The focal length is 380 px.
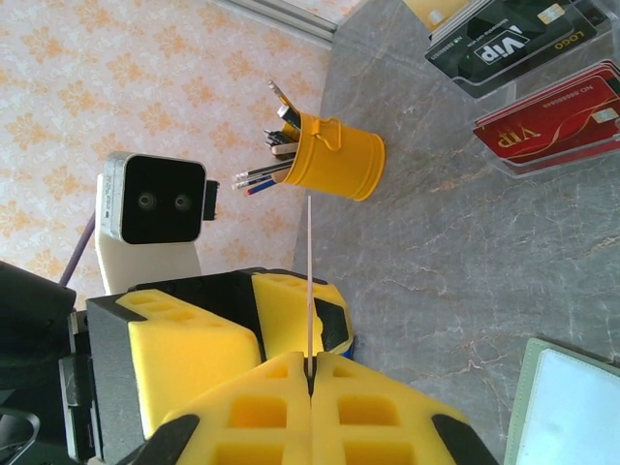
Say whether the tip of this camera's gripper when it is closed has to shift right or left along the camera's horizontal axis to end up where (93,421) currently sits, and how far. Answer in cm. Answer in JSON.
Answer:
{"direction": "left", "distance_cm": 8.7}

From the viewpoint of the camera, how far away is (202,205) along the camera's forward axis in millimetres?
196

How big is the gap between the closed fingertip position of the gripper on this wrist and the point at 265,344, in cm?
9.4

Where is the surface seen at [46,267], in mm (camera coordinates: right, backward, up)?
(-440, -615, -63)

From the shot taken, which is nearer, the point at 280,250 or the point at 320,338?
the point at 320,338

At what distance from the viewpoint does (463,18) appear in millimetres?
230

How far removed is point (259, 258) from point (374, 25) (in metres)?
0.45

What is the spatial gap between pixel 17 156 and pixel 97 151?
0.367 ft

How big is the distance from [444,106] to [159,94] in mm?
508

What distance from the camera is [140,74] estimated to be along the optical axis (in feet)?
2.15

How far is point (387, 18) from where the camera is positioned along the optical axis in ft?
1.74

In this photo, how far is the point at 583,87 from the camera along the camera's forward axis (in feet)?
0.68

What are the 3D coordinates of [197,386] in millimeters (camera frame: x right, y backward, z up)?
(-34, -111, -46)

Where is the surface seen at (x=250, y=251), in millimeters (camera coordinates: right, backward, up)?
(-125, -744, -43)

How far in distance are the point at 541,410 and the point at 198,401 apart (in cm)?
25.7

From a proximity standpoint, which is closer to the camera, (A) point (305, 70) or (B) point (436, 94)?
(B) point (436, 94)

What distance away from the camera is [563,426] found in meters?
0.23

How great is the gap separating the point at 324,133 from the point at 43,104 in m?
0.49

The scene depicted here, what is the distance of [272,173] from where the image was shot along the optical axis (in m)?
0.45

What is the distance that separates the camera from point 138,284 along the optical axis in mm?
182

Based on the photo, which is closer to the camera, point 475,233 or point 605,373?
point 605,373

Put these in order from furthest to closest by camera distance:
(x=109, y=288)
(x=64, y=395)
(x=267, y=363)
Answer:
(x=109, y=288)
(x=64, y=395)
(x=267, y=363)

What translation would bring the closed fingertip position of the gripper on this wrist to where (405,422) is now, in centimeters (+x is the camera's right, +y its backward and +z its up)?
(1.5, 3.0, 0.3)

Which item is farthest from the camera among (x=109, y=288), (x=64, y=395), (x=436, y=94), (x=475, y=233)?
(x=436, y=94)

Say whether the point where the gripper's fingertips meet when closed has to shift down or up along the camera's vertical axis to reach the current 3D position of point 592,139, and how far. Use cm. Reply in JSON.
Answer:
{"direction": "up", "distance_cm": 9.1}

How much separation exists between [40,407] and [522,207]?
1.132ft

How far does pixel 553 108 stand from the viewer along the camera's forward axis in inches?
8.90
